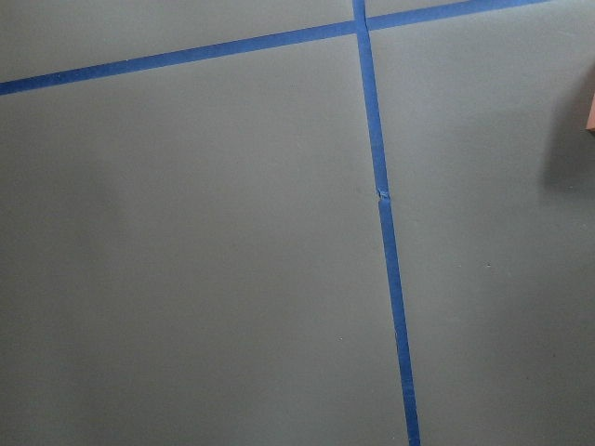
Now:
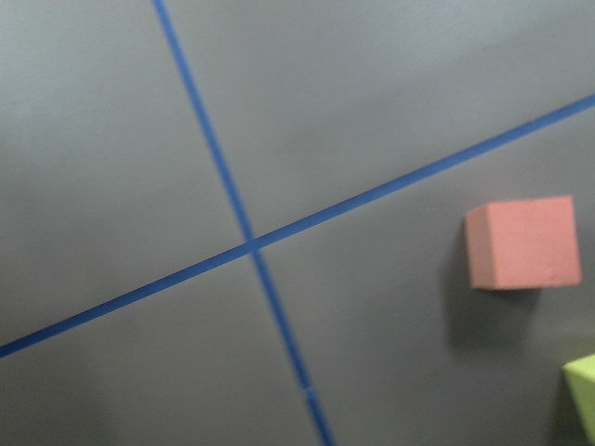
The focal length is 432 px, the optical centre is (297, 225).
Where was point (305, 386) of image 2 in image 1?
[382, 188]
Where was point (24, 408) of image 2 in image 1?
[73, 148]
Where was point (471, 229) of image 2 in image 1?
out of view
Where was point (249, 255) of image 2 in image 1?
[355, 36]
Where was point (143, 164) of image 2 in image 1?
out of view
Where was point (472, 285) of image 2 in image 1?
[587, 126]
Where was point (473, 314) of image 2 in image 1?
[577, 157]
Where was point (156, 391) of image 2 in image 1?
[222, 161]
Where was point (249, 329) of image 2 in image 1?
[336, 118]
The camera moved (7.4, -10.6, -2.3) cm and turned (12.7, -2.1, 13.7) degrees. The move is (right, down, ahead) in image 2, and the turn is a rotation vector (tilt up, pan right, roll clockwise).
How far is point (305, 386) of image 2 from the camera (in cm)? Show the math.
Match in image 1: (382, 188)
Lens distortion: small
Without the rotation = (382, 188) rotated by (-12.7, 2.1, -13.7) degrees = (399, 262)
Parallax in y = 262 - 386 = -124 px
Pixels from centre = 262 - 225 = 37 px
Depth = (focal length × move down - pixels from centre × move ahead) / parallax = (432 × (-10.6) - 37 × (-2.3)) / (-124) = (-4579.2 - (-85.1)) / (-124) = -4494.1 / (-124) = 36.2 cm
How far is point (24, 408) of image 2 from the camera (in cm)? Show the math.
Match in image 1: (73, 148)
Lens distortion: small
Without the rotation = (73, 148) rotated by (-12.7, 2.1, -13.7) degrees = (93, 296)
Parallax in y = 296 - 408 = -112 px
Pixels from centre = 296 - 225 = 71 px
Depth = (focal length × move down - pixels from centre × move ahead) / parallax = (432 × (-10.6) - 71 × (-2.3)) / (-112) = (-4579.2 - (-163.3)) / (-112) = -4415.9 / (-112) = 39.4 cm
